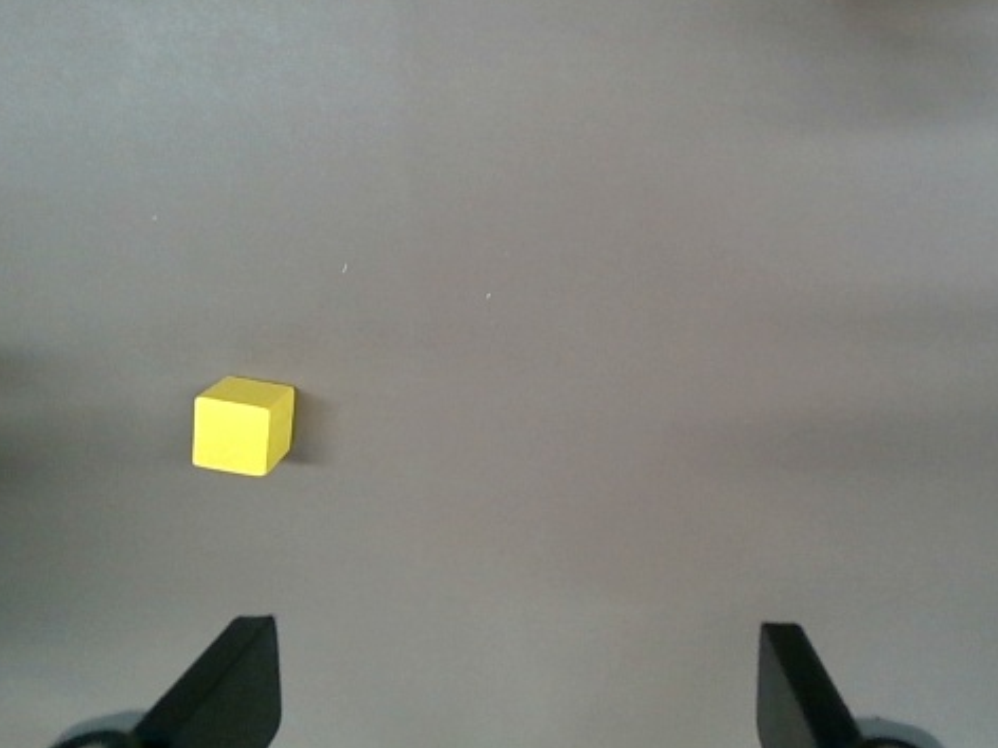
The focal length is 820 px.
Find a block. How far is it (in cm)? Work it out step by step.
Location: (244, 417)
Endpoints: (196, 422), (291, 429)
Apparent size = √((291 − 196)² + (429 − 422)²) = 95 px
Real size ≈ 6.1 cm
Distance from the camera = focal length × real size / apparent size = 820 × 6.1 / 95 = 52.7 cm
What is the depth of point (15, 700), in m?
0.65
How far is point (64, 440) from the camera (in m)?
0.59
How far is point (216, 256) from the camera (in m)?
0.56
